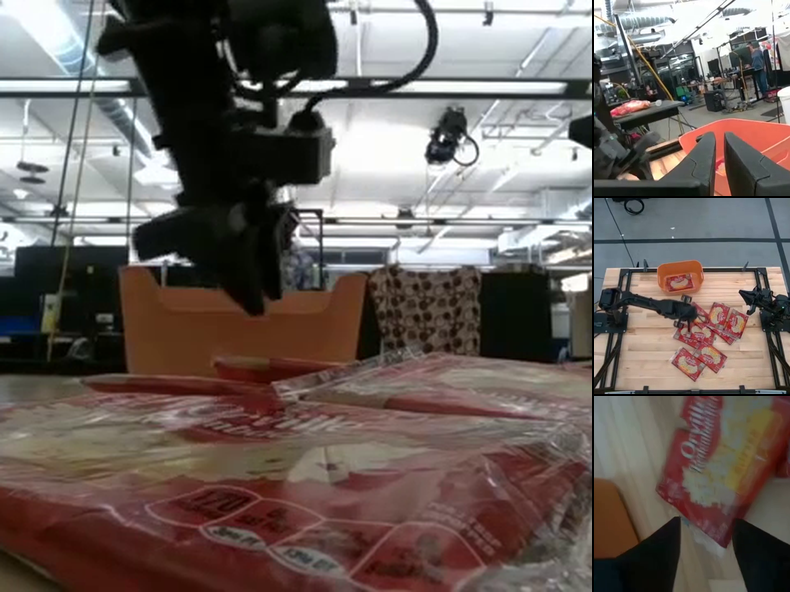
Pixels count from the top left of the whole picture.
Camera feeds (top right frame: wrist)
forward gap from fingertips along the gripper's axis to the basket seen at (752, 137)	14.0 inches
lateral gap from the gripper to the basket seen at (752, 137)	4.7 inches to the right
